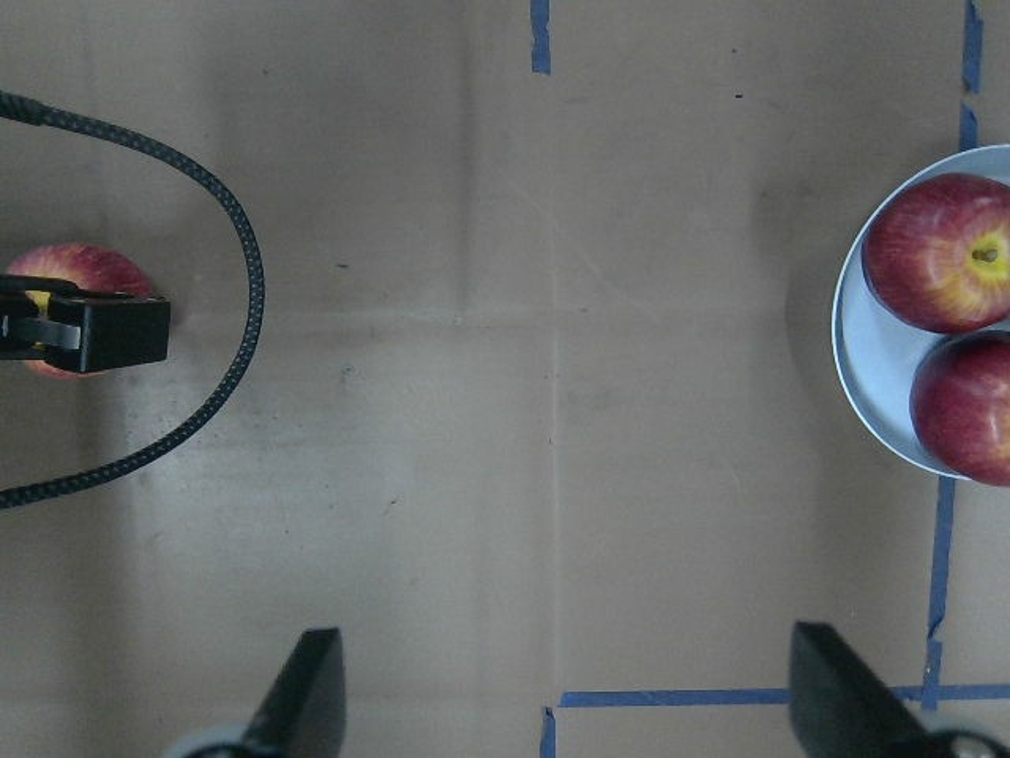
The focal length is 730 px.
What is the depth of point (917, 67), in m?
0.393
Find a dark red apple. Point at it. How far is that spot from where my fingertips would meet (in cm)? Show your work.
Where the fingertips would meet: pixel (562, 645), depth ≈ 16.0 cm
Dark red apple: pixel (938, 243), depth ≈ 34.0 cm
Forward = object depth − fingertip depth = 34.0 − 16.0 = 18.0 cm
Right of the fingertips ≈ 18.9 cm
Down from the fingertips ≈ -12.2 cm
Straight-line distance = √(forward² + right² + down²) = √(18.0² + 18.9² + (-12.2)²) = 28.8 cm
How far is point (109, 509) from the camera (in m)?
0.439
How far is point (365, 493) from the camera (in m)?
0.435
